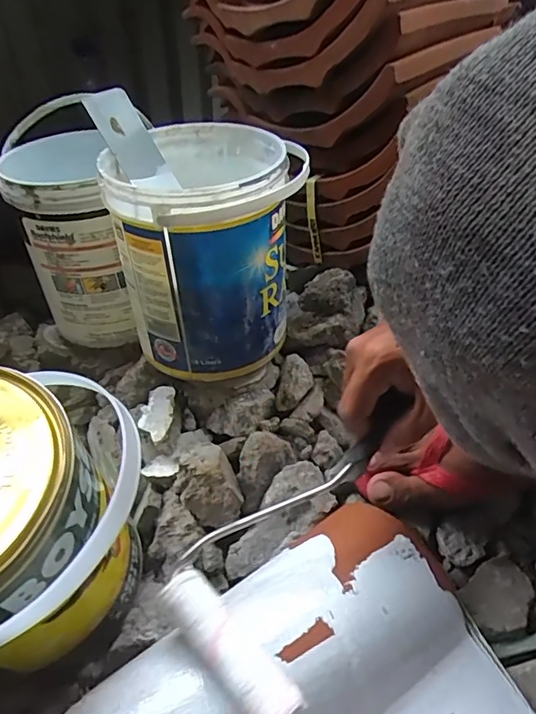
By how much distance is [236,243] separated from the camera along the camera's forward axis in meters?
0.44

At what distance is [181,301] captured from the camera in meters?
0.47

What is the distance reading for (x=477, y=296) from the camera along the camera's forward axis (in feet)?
0.44

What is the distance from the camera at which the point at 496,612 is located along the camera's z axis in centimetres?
43.0

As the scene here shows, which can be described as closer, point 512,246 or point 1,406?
point 512,246

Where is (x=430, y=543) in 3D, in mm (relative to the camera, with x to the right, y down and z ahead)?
(149, 172, 478)

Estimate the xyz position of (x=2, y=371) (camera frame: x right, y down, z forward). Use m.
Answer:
(-0.173, 0.010, 0.339)

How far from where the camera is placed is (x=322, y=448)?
0.52 meters

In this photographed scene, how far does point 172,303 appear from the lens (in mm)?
474

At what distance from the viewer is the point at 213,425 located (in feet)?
1.84

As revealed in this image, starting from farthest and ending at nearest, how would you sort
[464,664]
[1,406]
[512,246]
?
1. [464,664]
2. [1,406]
3. [512,246]

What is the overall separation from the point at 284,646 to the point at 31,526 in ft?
0.59

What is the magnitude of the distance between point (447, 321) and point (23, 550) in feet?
0.81

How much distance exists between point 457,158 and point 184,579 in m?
0.30

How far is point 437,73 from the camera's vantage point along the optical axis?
1.742 feet

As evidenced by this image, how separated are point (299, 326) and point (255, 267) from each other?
140 mm

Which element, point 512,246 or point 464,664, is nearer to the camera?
point 512,246

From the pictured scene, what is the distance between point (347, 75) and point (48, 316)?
0.52 meters

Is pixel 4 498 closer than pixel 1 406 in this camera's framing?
Yes

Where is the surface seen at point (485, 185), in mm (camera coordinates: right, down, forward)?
(53, -42, 128)

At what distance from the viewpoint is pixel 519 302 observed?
0.13 meters

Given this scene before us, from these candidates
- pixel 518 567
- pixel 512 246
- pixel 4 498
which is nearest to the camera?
pixel 512 246

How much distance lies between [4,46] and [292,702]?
93.4 cm
